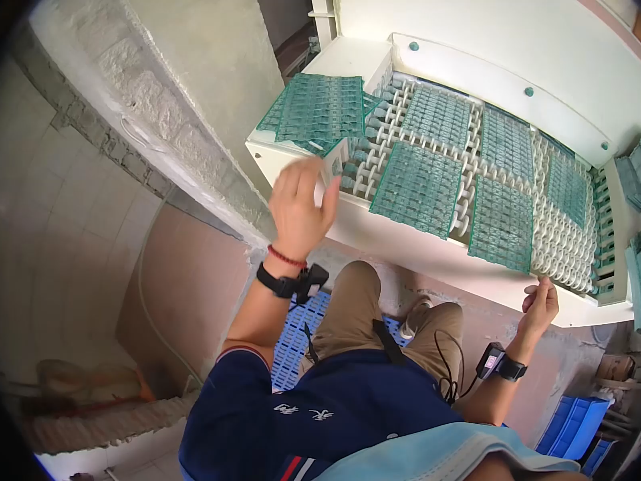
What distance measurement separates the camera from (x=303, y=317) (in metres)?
0.639

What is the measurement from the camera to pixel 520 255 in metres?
0.345

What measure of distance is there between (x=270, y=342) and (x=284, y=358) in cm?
27.9

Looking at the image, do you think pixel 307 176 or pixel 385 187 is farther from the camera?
pixel 385 187

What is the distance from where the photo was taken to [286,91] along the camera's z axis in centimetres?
41.2

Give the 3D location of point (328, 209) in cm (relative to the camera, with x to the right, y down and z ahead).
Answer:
(1.1, -4.0, 31.7)

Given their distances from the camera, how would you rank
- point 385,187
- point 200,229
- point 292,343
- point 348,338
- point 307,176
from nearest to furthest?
1. point 307,176
2. point 385,187
3. point 348,338
4. point 292,343
5. point 200,229

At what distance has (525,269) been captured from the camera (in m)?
0.336

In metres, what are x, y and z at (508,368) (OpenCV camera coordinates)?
(0.321, 0.228, 0.290)

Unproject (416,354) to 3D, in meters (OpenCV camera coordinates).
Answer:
(0.230, 0.281, 0.520)

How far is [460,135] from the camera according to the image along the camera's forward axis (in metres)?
0.438

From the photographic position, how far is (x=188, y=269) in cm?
154.7

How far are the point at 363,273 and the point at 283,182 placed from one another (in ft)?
1.585

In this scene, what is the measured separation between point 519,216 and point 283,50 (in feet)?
8.790

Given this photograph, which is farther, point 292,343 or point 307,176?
point 292,343

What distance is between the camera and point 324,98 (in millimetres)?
388

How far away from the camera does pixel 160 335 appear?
1350 millimetres

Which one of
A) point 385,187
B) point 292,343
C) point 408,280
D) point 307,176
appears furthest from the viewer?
point 408,280

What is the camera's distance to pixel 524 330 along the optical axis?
0.955 feet

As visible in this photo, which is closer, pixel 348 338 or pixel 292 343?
pixel 348 338

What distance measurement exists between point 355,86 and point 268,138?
0.190 m

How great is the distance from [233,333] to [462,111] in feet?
2.196

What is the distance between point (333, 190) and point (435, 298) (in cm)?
112.5
